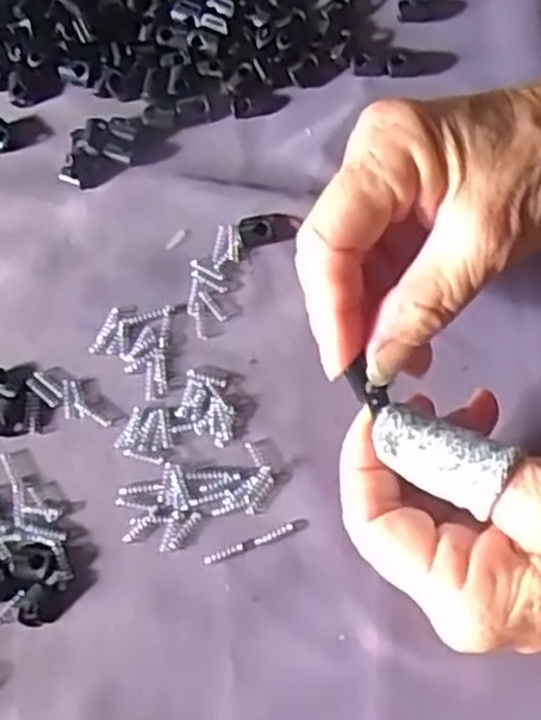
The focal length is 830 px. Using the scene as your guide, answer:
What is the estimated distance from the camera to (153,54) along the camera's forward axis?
14.43 inches

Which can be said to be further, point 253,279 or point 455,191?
point 253,279

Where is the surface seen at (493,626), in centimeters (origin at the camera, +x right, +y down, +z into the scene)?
(6.4, 7.5, 23.8)

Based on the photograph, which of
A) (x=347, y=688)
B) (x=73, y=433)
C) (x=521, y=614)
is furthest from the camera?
(x=73, y=433)

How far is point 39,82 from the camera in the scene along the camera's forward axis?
36.8 cm

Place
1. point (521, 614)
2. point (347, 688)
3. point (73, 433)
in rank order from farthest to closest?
point (73, 433) → point (347, 688) → point (521, 614)

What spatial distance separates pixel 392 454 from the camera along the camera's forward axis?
10.31 inches

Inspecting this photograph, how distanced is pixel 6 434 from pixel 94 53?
0.170m

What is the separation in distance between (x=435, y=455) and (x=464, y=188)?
0.268ft

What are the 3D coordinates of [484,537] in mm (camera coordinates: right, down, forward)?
(64, 53, 249)

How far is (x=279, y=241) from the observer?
0.346 m

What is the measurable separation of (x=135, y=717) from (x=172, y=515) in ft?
0.232

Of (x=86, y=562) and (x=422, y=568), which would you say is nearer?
(x=422, y=568)

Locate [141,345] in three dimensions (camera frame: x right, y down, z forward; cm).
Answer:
(-5.2, -0.7, 34.3)

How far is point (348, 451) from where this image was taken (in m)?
0.271

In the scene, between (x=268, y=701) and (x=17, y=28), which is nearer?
(x=268, y=701)

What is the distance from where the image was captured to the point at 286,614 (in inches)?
12.49

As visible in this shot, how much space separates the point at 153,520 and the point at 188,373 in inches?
2.28

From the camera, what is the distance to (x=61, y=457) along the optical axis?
33.9 cm

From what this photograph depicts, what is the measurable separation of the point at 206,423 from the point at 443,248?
0.430ft

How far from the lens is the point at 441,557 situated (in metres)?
0.249

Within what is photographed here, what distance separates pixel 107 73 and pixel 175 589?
220 mm

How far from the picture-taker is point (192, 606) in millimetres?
321
